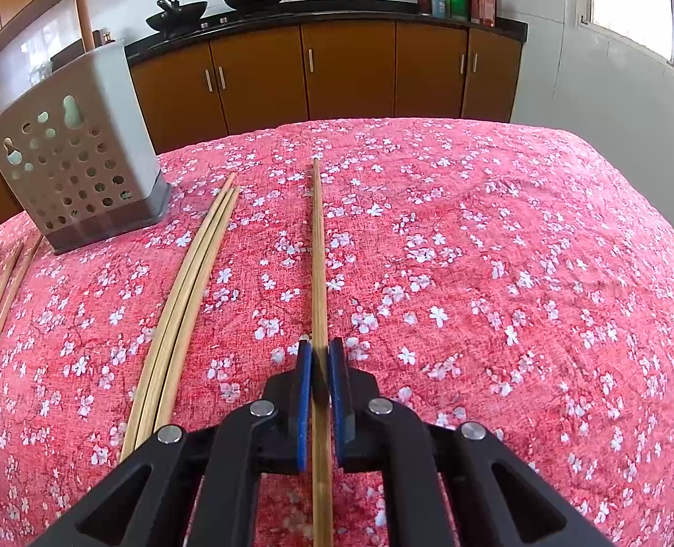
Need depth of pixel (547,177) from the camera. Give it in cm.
About 24.2 cm
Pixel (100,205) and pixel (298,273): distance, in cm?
About 17.0 cm
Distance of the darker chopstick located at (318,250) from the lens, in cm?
About 17.1 cm
